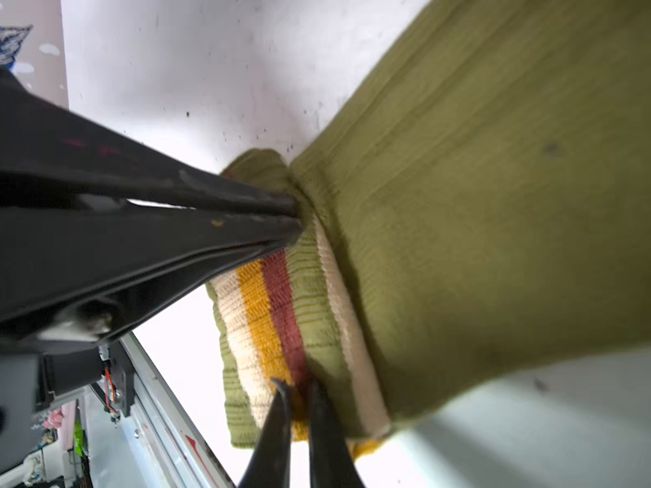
At what distance from the camera does the point at x=274, y=346 appear in cm? Reply in plain English. The depth is 9.6 centimeters.
From the camera's point of view, which is nearer: the point at x=221, y=293 or the point at x=380, y=327? Reply in plain English. Closer: the point at x=380, y=327
what depth is the point at x=254, y=278 at
Measure in cm. Reply in plain English. It's about 10.1 centimeters away.
